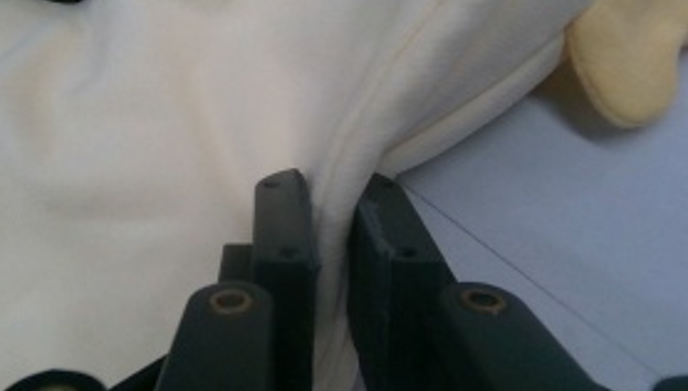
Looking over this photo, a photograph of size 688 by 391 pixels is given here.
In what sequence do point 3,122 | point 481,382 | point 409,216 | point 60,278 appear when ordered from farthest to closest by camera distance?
point 3,122
point 60,278
point 409,216
point 481,382

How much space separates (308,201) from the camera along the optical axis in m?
0.092

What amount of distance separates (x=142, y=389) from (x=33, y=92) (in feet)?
0.343

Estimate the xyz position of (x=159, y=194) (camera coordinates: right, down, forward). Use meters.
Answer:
(-0.038, 0.000, 0.108)

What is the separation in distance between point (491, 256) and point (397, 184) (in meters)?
0.031

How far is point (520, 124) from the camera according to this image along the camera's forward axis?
11.3 cm

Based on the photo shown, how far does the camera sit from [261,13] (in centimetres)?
12.5

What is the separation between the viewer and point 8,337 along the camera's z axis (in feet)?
0.331

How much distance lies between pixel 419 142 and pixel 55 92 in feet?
0.318

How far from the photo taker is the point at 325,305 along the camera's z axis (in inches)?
3.53

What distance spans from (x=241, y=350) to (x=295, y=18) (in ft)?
0.276

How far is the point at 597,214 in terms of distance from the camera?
0.370 ft

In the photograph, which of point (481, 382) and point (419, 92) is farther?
point (419, 92)

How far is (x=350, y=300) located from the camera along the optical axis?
0.293 feet

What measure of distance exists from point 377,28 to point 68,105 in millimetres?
79

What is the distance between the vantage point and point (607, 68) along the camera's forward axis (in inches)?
3.72

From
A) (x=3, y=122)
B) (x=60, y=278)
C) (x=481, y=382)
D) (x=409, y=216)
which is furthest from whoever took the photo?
(x=3, y=122)

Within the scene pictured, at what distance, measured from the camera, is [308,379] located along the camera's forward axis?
78 millimetres

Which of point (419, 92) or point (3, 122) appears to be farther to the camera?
point (3, 122)

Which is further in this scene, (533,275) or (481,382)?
(533,275)

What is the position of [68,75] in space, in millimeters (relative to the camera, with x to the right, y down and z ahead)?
(-74, -32, 136)

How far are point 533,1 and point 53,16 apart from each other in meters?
0.136

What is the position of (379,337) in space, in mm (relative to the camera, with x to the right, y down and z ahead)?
(5, 20, 77)
